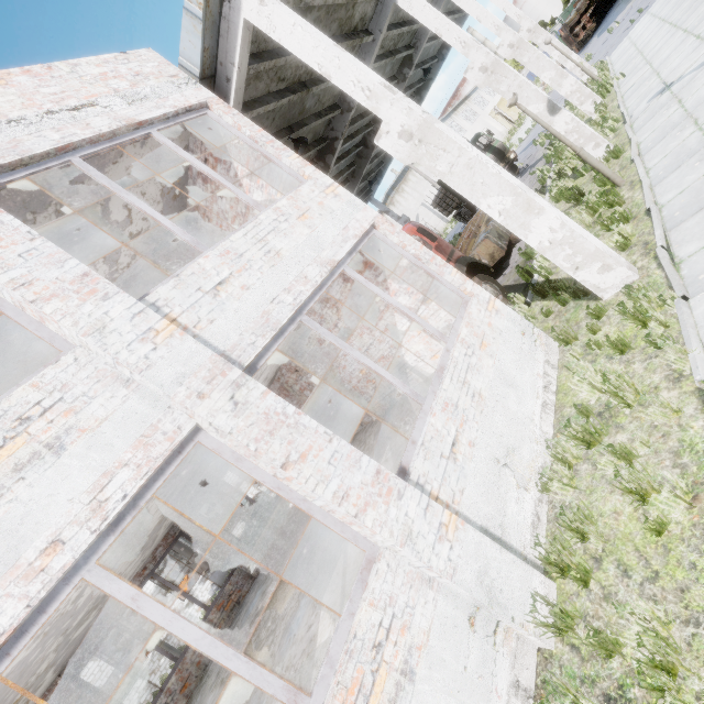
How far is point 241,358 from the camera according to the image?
153 inches

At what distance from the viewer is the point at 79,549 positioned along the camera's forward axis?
260 cm

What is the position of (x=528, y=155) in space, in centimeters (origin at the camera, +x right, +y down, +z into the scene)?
(1171, -1302, 2334)

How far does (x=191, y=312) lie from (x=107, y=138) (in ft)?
10.1

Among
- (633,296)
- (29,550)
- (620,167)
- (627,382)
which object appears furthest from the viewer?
(620,167)

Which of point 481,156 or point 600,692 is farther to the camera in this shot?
point 481,156

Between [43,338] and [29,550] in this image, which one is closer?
[29,550]

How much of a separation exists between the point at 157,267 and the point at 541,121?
9632 millimetres

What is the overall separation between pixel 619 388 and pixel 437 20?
11.3m

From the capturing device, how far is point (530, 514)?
14.4ft

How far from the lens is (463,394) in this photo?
16.2 ft

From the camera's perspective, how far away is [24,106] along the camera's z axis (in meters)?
4.42

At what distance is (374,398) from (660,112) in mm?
10349

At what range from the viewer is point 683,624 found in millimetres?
2725

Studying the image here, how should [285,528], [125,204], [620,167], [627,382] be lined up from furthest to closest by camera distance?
1. [285,528]
2. [620,167]
3. [125,204]
4. [627,382]

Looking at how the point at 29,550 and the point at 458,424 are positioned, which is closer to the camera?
the point at 29,550

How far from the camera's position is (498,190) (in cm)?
573

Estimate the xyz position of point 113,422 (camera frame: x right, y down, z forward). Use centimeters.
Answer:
(-209, 62, 309)

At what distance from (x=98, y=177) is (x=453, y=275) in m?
5.45

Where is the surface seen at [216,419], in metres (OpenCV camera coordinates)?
(-1.25, 0.62, 3.25)

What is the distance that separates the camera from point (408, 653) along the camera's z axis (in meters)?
3.10

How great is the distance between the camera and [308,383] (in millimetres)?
10727

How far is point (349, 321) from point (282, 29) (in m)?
5.20
